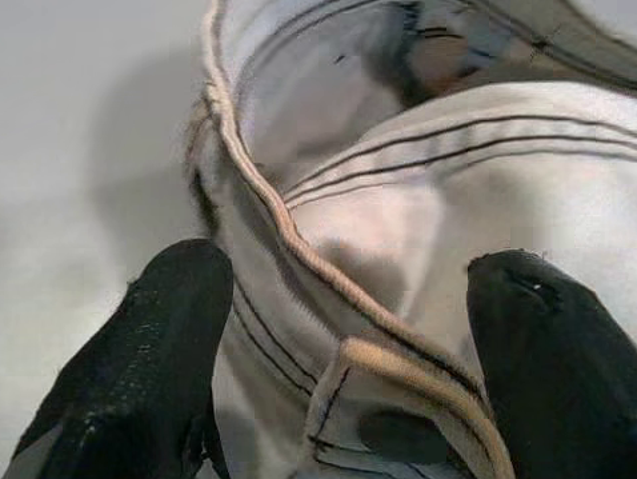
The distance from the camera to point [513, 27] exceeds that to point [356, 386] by 9 cm.
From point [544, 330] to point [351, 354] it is 3 cm.
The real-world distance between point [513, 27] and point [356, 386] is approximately 14 cm.
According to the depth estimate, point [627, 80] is 16 cm from the camera.
